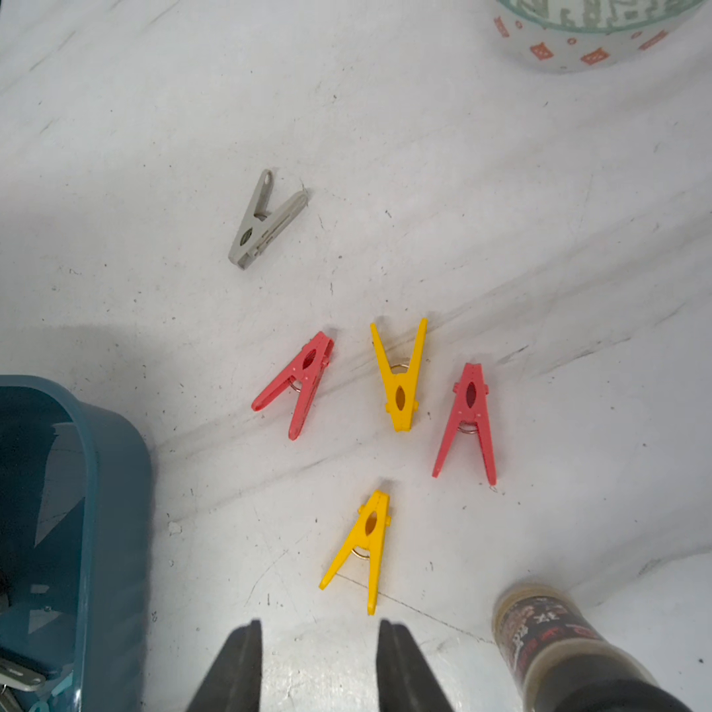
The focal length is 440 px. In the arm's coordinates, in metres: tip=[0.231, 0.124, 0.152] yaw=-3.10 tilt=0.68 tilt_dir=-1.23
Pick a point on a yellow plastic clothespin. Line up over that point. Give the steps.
Yellow plastic clothespin: pixel (364, 543)
Going straight down, the gripper lands at: (388, 554)
Error right in the image ~ -0.011 m
Error up in the image ~ 0.006 m
Image right, in the arm's axes = (cos(yaw), sin(yaw)) = (cos(-3.10), sin(-3.10)) = (-0.999, -0.042)
Image up, in the arm's axes = (-sin(yaw), cos(yaw)) = (0.042, -0.999)
Move = error right * image right + error up * image up = -0.011 * (-0.999, -0.042) + 0.006 * (0.042, -0.999) = (0.011, -0.006) m
Target = tip + move = (0.231, 0.124) + (0.011, -0.006) = (0.242, 0.118) m
Distance to move = sqrt(0.011**2 + (-0.006)**2) = 0.013 m
Already lined up (within 0.02 m)? 0.013 < 0.02, so yes
